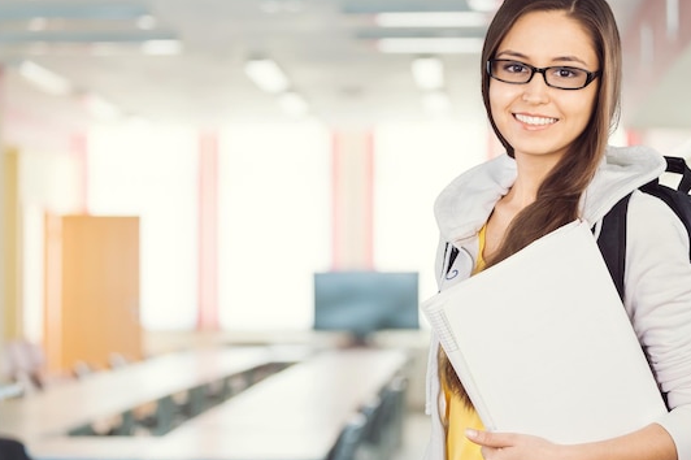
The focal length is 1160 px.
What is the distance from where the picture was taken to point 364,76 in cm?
1008

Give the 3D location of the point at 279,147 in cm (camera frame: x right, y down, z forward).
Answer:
(-80, -101, 1422)

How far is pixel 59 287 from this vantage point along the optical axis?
13.9 meters

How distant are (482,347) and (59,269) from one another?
1301 centimetres

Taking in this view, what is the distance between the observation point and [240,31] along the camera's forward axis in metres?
8.16

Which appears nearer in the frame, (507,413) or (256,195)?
(507,413)

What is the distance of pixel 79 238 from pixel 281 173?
252 cm

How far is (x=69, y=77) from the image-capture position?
1013cm

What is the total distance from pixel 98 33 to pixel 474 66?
10.5 ft

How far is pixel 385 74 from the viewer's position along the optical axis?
395 inches

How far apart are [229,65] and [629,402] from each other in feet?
27.6

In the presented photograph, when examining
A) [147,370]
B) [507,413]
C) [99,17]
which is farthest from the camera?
[147,370]

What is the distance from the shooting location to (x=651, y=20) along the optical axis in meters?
6.88

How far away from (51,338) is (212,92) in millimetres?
4504

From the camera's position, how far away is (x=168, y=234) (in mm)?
14344

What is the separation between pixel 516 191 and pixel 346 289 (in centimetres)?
1191

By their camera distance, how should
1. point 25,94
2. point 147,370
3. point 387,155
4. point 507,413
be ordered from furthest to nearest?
point 387,155, point 25,94, point 147,370, point 507,413

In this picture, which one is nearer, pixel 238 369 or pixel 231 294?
pixel 238 369

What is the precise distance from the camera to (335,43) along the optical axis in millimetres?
8634

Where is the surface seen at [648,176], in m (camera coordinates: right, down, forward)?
(0.36, -0.06, 1.39)

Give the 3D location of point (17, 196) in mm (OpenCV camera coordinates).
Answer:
(-3646, -368, 13005)

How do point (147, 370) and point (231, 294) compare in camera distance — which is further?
point (231, 294)

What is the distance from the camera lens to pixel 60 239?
546 inches
